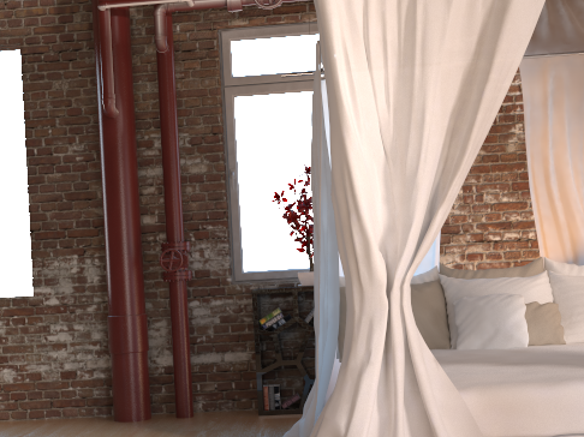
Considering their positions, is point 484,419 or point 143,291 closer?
point 484,419

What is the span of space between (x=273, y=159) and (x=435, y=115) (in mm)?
3707

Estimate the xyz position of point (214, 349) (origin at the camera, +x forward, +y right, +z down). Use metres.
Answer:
(7.36, -0.54, 0.92)

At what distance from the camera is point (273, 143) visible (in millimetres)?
7500

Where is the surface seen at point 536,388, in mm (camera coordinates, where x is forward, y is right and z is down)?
(3970, 907, 631)

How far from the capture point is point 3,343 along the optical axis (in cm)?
741

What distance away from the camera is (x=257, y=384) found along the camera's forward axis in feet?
23.1

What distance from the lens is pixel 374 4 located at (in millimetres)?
3888

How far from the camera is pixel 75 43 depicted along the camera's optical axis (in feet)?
24.6

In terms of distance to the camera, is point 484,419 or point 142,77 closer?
point 484,419

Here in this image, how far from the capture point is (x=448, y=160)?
3933mm

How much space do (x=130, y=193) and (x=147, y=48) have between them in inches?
42.6

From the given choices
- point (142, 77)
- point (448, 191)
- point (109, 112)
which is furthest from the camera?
point (142, 77)

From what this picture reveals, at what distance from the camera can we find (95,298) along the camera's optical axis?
7402mm

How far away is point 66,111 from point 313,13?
73.1 inches

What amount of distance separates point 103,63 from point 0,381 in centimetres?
237

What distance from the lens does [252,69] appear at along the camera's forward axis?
7526 mm

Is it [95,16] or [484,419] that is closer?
[484,419]

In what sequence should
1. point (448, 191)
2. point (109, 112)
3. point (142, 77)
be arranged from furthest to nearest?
point (142, 77)
point (109, 112)
point (448, 191)

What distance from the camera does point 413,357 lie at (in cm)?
382

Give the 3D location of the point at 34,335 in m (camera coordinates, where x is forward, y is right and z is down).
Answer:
(7.41, -1.82, 0.83)

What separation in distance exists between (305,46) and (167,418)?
2761 mm

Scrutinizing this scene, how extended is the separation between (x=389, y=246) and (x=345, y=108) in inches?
20.9
